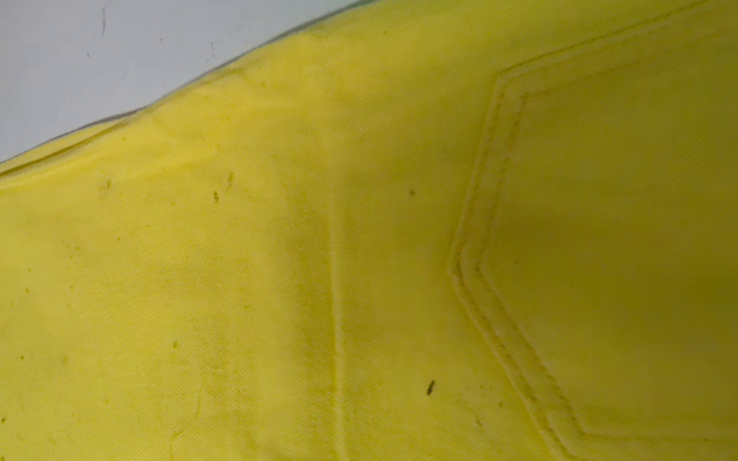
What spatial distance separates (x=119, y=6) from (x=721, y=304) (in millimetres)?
271

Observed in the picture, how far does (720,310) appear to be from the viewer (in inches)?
6.23

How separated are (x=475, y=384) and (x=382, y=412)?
0.032 m

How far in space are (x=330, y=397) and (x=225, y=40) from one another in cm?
15.2

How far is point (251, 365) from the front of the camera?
18.6 centimetres

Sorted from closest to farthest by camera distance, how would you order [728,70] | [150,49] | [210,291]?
[728,70] → [210,291] → [150,49]

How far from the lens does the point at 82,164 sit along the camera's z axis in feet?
0.738

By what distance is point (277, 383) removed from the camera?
7.19 inches

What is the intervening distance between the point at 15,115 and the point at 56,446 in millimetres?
174

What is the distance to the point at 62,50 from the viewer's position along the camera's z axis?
0.793 feet

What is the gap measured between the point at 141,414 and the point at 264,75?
148 millimetres

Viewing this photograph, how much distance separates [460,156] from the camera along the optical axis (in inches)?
7.07

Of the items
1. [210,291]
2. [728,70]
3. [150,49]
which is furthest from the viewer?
[150,49]

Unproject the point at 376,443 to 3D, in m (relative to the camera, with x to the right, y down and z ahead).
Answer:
(0.001, 0.069, 0.172)

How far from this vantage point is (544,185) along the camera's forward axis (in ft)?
0.566

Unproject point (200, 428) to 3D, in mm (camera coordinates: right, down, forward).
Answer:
(-69, 76, 188)

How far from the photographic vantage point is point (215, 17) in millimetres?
217

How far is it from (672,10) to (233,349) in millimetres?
179

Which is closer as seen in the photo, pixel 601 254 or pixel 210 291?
pixel 601 254

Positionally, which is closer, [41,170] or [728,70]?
[728,70]

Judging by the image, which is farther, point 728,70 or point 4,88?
point 4,88

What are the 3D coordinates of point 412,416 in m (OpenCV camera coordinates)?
(0.013, 0.059, 0.172)

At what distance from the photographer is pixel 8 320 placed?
0.741 feet
